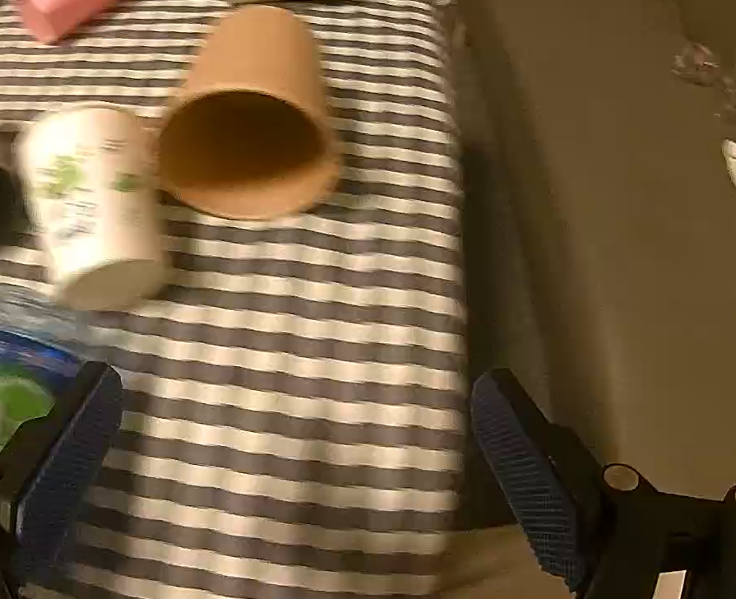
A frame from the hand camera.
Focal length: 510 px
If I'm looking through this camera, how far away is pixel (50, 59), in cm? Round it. 29 centimeters
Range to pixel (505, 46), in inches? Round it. 27 inches
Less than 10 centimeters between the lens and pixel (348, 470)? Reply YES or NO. NO
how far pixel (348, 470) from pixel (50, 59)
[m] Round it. 0.35 meters
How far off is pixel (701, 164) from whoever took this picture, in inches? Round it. 24 inches
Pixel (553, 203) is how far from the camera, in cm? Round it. 59 centimeters
